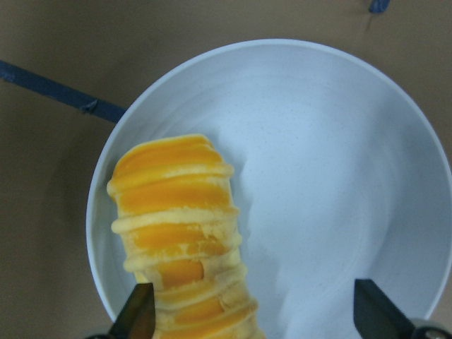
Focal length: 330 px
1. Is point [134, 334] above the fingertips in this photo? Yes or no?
No.
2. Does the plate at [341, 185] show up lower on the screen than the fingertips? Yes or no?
No.
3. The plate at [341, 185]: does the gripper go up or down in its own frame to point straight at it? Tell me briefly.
Move up.
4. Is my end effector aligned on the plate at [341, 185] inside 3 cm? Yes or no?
no
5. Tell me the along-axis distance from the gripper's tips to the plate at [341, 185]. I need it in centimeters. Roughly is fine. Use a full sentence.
The axial distance from the jaws to the plate at [341, 185] is 4 cm.
